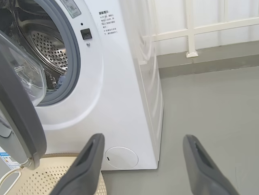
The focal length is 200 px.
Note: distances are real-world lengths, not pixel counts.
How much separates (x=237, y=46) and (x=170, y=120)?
72.0 centimetres

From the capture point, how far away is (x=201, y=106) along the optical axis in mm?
897

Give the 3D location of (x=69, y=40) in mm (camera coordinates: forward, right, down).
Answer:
(459, -134, -126)

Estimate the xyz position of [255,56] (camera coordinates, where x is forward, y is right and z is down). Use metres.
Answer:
(1.085, 0.703, -0.227)

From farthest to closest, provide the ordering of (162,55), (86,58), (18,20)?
(162,55), (18,20), (86,58)

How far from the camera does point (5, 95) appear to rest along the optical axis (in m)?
0.26

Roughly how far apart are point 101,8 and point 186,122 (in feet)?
1.88

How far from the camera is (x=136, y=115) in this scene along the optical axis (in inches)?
20.28

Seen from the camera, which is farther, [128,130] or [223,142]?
[223,142]

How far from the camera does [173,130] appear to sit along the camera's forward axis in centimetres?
78.7

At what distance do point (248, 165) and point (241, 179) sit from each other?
0.06 meters

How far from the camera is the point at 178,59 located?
117.0cm

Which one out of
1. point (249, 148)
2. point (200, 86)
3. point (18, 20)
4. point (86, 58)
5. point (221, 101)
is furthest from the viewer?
point (200, 86)

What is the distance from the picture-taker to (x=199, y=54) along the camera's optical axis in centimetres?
118.6

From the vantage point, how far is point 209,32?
3.654 feet

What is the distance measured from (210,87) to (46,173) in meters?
0.83

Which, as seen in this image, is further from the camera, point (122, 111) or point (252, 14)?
point (252, 14)

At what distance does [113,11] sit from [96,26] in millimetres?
54

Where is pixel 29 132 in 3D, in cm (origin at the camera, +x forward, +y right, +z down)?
(29.6, -14.8, 5.2)

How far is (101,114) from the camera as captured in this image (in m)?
0.53

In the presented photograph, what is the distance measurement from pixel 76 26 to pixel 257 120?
0.70m

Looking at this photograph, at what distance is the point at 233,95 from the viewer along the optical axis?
0.91 metres

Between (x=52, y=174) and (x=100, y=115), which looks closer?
(x=100, y=115)
